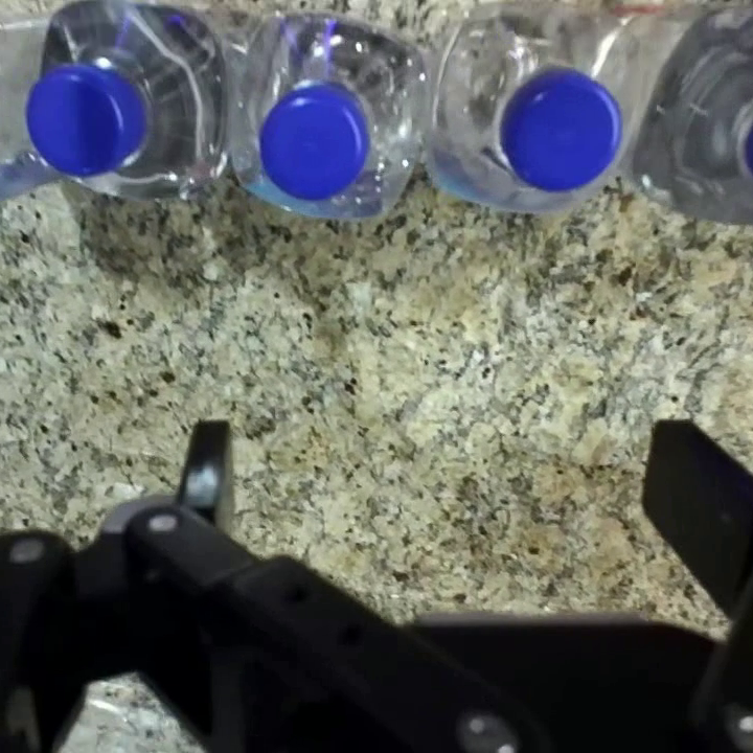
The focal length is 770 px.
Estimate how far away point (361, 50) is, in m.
0.244
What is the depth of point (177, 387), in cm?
45.2
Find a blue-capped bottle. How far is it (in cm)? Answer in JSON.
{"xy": [127, 103], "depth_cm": 21.3}
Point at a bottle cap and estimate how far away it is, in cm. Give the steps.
Position in the image: (85, 106)
Edges: (28, 129), (146, 109)
Size in pixels = sqrt((146 - 28)^2 + (129 - 109)^2) = 120 px
Real size: about 3.3 cm
Depth = focal length * real size / size in pixels = 770 * 3.3 / 120 = 21.2 cm
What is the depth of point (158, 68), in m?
0.231
